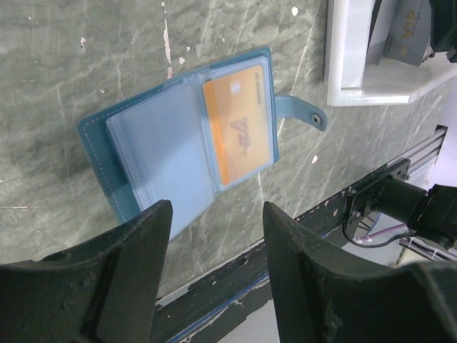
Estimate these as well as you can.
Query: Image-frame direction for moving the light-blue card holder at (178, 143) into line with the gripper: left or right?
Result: right
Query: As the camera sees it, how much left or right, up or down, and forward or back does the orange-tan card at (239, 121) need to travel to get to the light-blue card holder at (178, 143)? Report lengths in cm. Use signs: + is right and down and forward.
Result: -4.1, +2.0, -3.3
